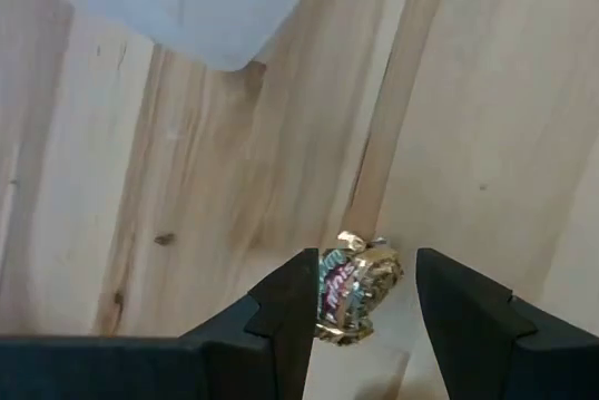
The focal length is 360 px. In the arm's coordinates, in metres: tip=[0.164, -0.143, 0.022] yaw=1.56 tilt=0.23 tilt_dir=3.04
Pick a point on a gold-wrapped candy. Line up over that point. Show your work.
Gold-wrapped candy: at (354, 291)
Where the gripper would land: (365, 246)
Offset right in the picture ≈ -0.005 m
Offset up in the picture ≈ -0.015 m
Picture right, in the arm's axes = (cos(yaw), sin(yaw)) = (cos(1.56), sin(1.56)) = (0.011, 1.000)
Picture up, in the arm's axes = (-sin(yaw), cos(yaw)) = (-1.000, 0.011)
Move = offset right * picture right + offset up * picture up = -0.005 * (0.011, 1.000) + (-0.015) * (-1.000, 0.011) = (0.015, -0.005) m
New position = tip + move = (0.164, -0.143) + (0.015, -0.005) = (0.179, -0.148) m
Distance to move = sqrt(0.015^2 + (-0.005)^2) = 0.016 m
Lined up already (within 0.02 m)? 0.016 < 0.02, so yes
